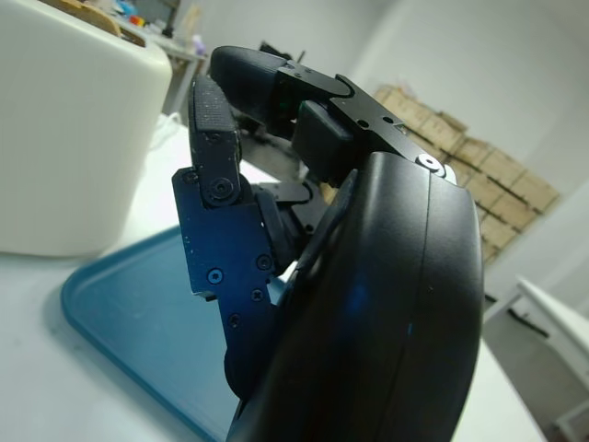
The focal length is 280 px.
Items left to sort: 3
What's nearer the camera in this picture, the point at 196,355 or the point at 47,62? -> The point at 47,62.
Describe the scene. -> A black robotic hand with jointed fingers fills the middle of the view, above a white table with a blue tray on it. A cream-white rounded appliance stands at the left. Behind them is a room with pale walls, stacked brown boxes and another white table.
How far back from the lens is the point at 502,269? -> 3009 mm.
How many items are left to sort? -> There are 3 items left to sort.
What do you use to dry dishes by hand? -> A dish towel.
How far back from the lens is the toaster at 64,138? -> 170 mm.
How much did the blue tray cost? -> Can't tell from the photo.
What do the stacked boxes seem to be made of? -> Brown cardboard, it seems.
